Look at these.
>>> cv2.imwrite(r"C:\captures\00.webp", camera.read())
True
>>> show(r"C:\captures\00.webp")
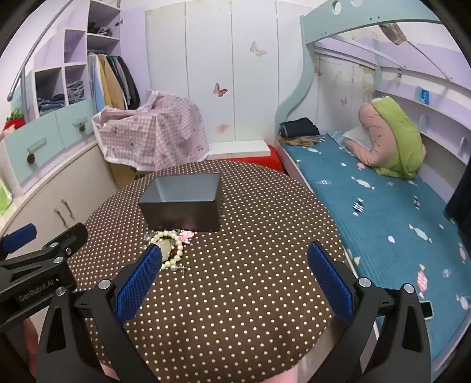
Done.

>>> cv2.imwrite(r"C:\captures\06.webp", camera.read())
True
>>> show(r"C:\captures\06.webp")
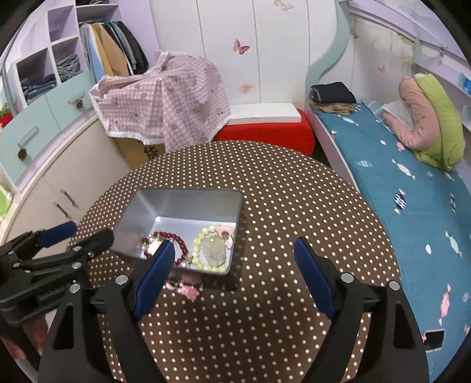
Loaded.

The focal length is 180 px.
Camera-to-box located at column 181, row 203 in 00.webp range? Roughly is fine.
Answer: 0.29 metres
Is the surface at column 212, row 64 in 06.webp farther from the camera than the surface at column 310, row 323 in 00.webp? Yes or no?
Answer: yes
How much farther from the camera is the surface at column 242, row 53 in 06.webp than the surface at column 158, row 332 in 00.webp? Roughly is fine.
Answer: 0.91 metres
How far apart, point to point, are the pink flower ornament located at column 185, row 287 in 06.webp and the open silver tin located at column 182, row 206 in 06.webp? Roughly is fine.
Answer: 0.11 metres
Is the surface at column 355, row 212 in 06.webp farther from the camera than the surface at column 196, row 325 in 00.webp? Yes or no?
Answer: yes
